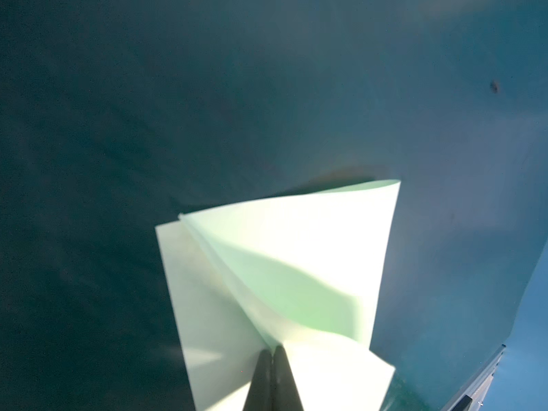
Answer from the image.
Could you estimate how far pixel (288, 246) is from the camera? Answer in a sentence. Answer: It's 8.4 centimeters away.
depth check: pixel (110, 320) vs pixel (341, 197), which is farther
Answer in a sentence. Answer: I'd go with pixel (341, 197).
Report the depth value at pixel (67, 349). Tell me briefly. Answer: Roughly 5.5 centimeters.
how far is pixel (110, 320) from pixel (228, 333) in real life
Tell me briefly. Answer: roughly 3.7 centimeters
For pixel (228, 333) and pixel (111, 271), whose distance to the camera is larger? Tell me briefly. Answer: Pixel (228, 333), by depth.
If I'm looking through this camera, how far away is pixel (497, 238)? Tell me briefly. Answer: Roughly 22.9 centimeters from the viewpoint.
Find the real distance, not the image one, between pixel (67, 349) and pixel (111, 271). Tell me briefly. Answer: 2.1 centimeters or so.
